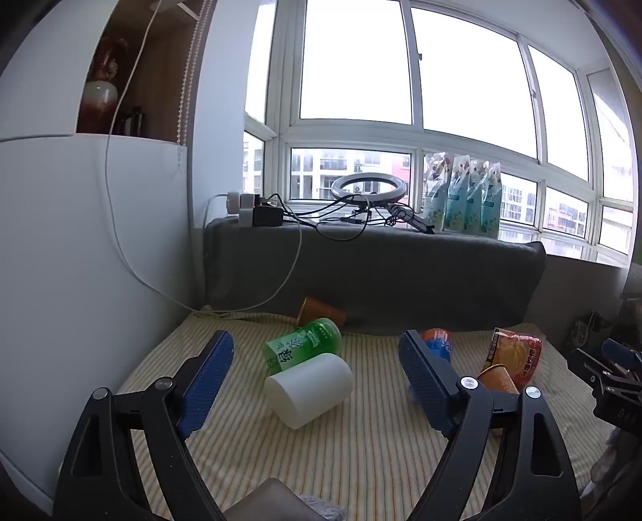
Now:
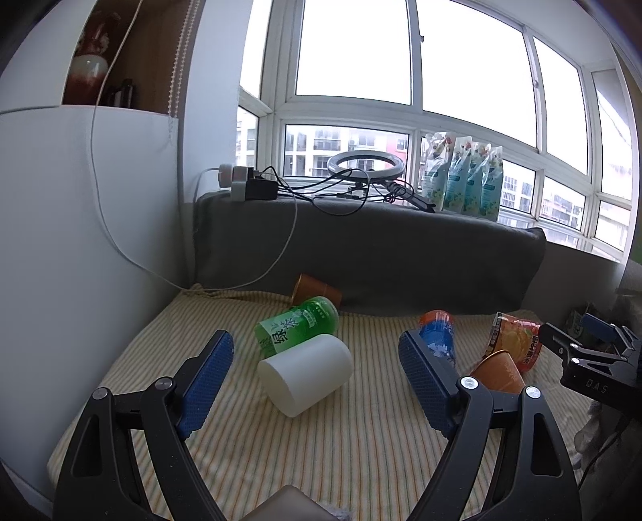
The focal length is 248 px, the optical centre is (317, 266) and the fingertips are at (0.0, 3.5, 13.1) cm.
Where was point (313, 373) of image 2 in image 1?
[316, 389]
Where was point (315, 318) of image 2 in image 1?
[319, 339]
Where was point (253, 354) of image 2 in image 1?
[260, 371]
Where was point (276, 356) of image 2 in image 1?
[282, 372]
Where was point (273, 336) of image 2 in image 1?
[279, 355]
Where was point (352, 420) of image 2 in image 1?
[352, 433]
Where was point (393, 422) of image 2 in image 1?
[391, 435]
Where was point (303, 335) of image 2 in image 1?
[307, 354]
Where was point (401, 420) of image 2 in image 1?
[400, 433]
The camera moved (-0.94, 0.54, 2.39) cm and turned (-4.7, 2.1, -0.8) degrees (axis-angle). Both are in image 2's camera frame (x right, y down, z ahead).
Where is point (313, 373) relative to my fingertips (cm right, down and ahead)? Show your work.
Match in image 1: (316, 389)
Lens distortion: small
With the camera's turn undone = (316, 389) rotated by (4.7, -2.1, 0.8) degrees = (306, 365)
Shift in y = 365 - 373 = -8 px, too small to triangulate
Depth ~ 24.1 cm
Right of the camera ~ -0.3 cm
Down from the camera ~ 11.2 cm
From the fingertips = (right, down, depth) - fingertips = (-0.3, 11.2, 24.1) - (0.0, 3.5, 13.1) = (-0.3, 7.7, 11.0) cm
Would closing now pinch that exact spot? no
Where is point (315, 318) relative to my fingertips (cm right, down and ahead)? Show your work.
Match in image 1: (319, 339)
Lens distortion: small
With the camera's turn undone = (319, 339) rotated by (4.7, -2.1, 0.8) degrees = (309, 317)
Shift in x = 309 - 315 = -6 px, too small to triangulate
Depth ~ 34.6 cm
Right of the camera ~ -0.2 cm
Down from the camera ~ 7.4 cm
From the fingertips = (right, down, depth) - fingertips = (-0.2, 7.4, 34.6) - (0.0, 3.5, 13.1) = (-0.2, 3.9, 21.5) cm
Would closing now pinch that exact spot? no
